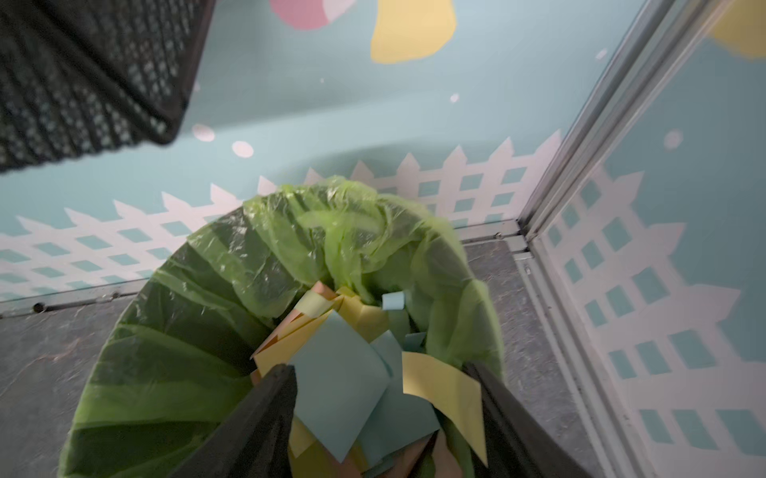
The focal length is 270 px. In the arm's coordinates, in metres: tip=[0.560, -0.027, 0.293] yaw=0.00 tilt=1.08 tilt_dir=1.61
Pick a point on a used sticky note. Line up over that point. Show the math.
Used sticky note: pixel (341, 374)
Going straight down, the gripper lands at: (391, 413)
Error right in the image: about -0.040 m
Error up in the image: about 0.024 m
Image right, in the arm's axes = (cos(yaw), sin(yaw)) = (cos(0.00), sin(0.00)) = (1.000, 0.000)
Image up, in the arm's axes = (-sin(yaw), cos(yaw)) = (0.000, 1.000)
Move = error right * image right + error up * image up = -0.040 * (1.000, 0.000) + 0.024 * (0.000, 1.000) = (-0.040, 0.024) m
New position = tip + move = (0.560, -0.027) + (-0.040, 0.024) = (0.520, -0.003) m
Distance to move = sqrt((-0.040)^2 + 0.024^2) = 0.047 m
Lined up before the move (within 0.02 m)? 0.047 >= 0.02, so no
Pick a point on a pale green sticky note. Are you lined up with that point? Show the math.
Pale green sticky note: pixel (402, 419)
Going straight down, the gripper lands at: (391, 413)
Error right in the image: about 0.009 m
Error up in the image: about -0.004 m
Image right, in the arm's axes = (cos(yaw), sin(yaw)) = (cos(0.00), sin(0.00)) = (1.000, 0.000)
Image up, in the arm's axes = (-sin(yaw), cos(yaw)) = (0.000, 1.000)
Move = error right * image right + error up * image up = 0.009 * (1.000, 0.000) + (-0.004) * (0.000, 1.000) = (0.009, -0.004) m
New position = tip + move = (0.560, -0.027) + (0.009, -0.004) = (0.569, -0.031) m
Distance to move = sqrt(0.009^2 + (-0.004)^2) = 0.010 m
Lined up (within 0.02 m)? 0.010 < 0.02, so yes
